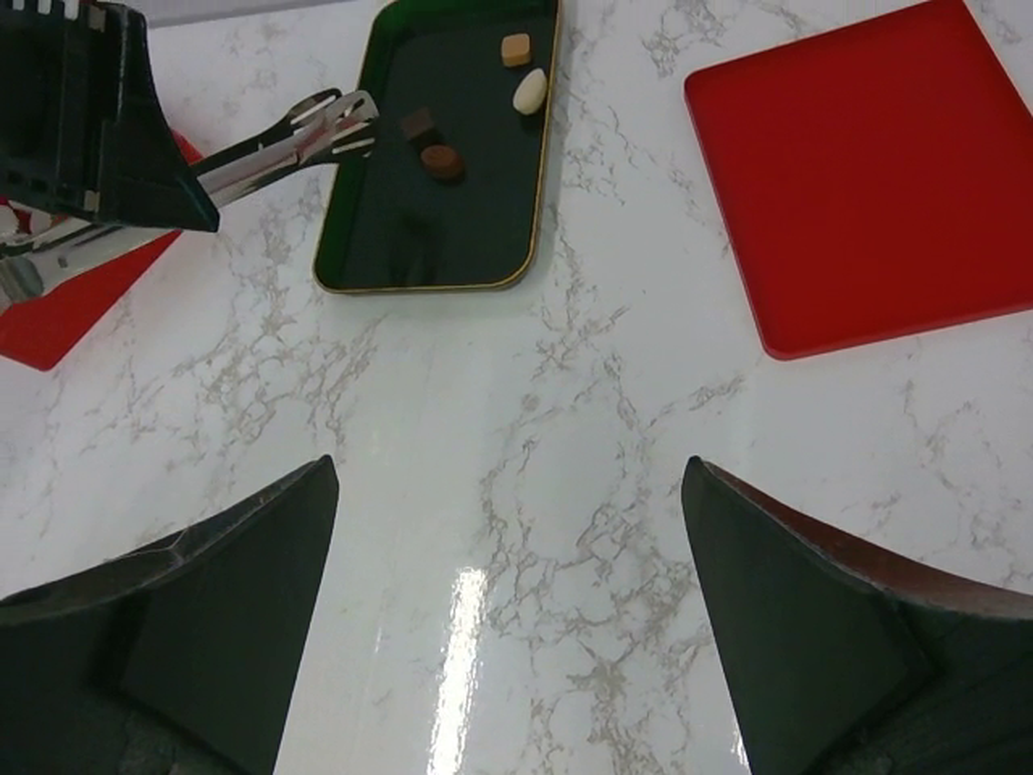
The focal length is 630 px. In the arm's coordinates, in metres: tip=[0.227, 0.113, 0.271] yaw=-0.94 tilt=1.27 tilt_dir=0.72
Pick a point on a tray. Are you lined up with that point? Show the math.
Tray: at (869, 144)
Spot straight below the gripper: (627, 579)
Error right in the picture ≈ 0.190 m
Error up in the picture ≈ 0.286 m
Picture right, in the arm's axes = (cos(yaw), sin(yaw)) = (cos(-0.94), sin(-0.94)) = (0.590, -0.808)
Picture up, in the arm's axes = (-sin(yaw), cos(yaw)) = (0.808, 0.590)
Move = error right · picture right + error up · picture up = 0.190 · (0.590, -0.808) + 0.286 · (0.808, 0.590) = (0.343, 0.015) m
New position = tip + move = (0.227, 0.113) + (0.343, 0.015) = (0.570, 0.128) m
Distance to move = √(0.343² + 0.015²) = 0.343 m
Lined up (within 0.02 m)? 0.343 ≥ 0.02, so no
